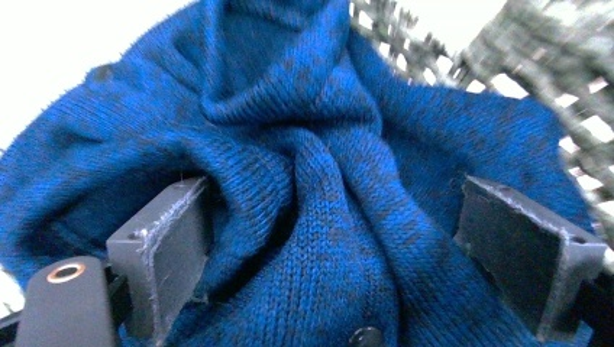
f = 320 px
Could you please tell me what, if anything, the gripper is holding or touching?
Blue knitted fabric, it appears.
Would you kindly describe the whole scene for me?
A bunched-up piece of blue knitted fabric fills most of the view, with dark gripper fingers at the left and right edges. Behind it, a pale surface with a grey and white pattern of holes or spots is visible toward the upper right, and the rest of the background is bright white.
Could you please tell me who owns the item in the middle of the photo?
I can't tell from the photo.
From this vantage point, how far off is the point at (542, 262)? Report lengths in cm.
Estimated at 6.7 centimetres.
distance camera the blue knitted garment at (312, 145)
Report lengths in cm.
Around 9.1 centimetres.
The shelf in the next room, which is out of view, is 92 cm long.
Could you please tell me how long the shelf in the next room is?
The shelf in the next room is 92 cm long.
